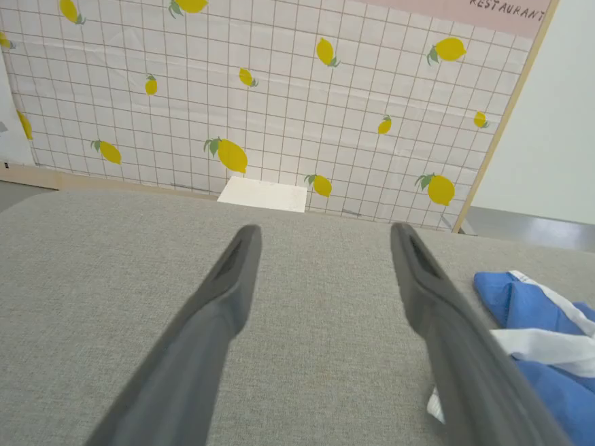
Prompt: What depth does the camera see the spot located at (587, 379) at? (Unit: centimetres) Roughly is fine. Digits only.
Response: 20

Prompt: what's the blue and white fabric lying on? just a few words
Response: the grey surface

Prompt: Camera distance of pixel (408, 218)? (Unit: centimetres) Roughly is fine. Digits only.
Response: 97

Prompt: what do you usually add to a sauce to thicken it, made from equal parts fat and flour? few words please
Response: a roux

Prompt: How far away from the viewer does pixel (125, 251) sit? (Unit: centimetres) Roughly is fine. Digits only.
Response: 33

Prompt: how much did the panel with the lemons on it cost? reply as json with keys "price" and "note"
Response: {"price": null, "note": "can't tell the price from the photo"}

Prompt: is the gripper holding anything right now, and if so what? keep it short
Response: nothing, it's open and empty

